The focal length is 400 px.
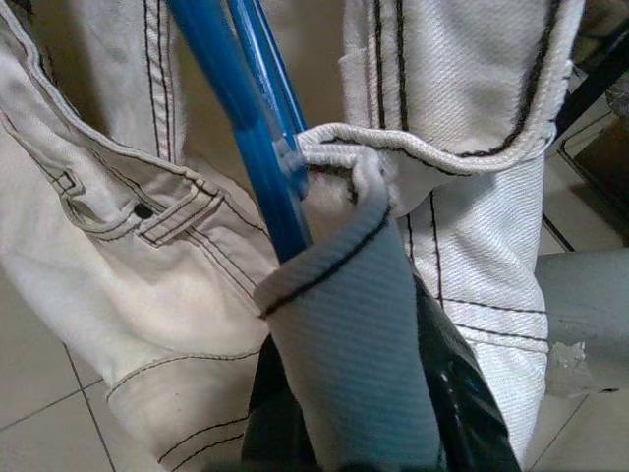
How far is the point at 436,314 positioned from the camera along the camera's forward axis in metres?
0.07

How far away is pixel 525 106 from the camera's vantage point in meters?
0.07

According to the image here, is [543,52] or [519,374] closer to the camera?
[543,52]

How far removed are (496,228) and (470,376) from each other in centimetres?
5.1

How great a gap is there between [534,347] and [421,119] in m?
0.08

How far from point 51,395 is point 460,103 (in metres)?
0.83

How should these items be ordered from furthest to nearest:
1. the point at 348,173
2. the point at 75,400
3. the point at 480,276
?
1. the point at 75,400
2. the point at 480,276
3. the point at 348,173

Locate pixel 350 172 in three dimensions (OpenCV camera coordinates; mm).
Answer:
(5, -10, 64)

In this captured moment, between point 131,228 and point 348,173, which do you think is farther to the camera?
point 131,228

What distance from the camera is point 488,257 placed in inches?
4.17

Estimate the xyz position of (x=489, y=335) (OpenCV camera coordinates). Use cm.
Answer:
(4.7, 2.7, 10.8)

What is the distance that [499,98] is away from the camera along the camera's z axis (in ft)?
0.25

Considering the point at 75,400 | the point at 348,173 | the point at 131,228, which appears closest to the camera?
the point at 348,173

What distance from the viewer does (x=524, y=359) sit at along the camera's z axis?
4.33 inches

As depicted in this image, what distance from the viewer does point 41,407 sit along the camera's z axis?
667 millimetres

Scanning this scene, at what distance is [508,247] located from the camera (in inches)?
4.19

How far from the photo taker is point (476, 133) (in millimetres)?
77

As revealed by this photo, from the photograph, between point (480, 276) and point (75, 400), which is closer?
point (480, 276)

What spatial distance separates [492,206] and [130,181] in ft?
0.41

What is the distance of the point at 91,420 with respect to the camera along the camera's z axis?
67.9 centimetres

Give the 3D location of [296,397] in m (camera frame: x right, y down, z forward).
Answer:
(-0.003, 0.024, 0.061)

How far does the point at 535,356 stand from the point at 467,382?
62 millimetres

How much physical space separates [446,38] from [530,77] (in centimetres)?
1.7
